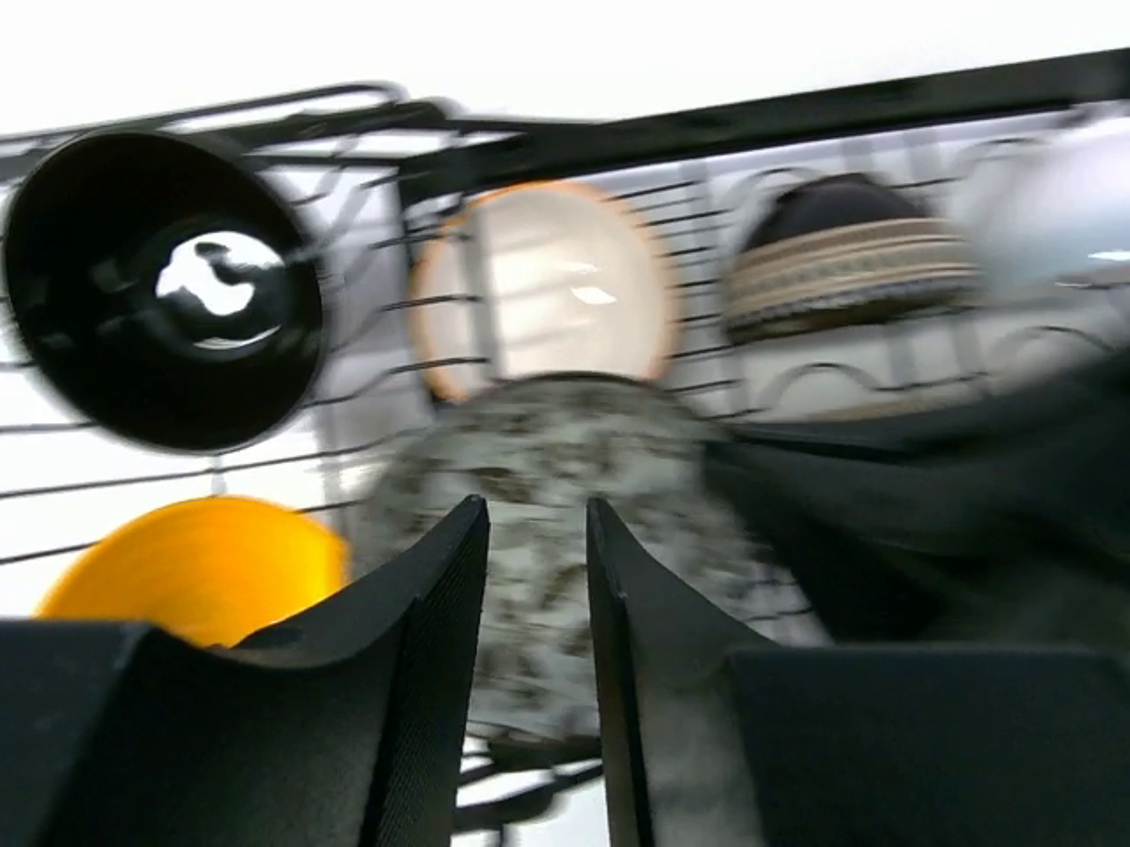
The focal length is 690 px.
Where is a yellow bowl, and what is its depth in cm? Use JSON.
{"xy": [214, 569], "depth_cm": 25.2}
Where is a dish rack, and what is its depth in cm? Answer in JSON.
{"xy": [378, 163], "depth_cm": 30.3}
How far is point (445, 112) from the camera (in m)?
0.25
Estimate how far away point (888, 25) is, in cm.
38.7
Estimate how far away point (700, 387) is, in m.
0.36
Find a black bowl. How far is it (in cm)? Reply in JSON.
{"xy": [163, 274], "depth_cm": 26.7}
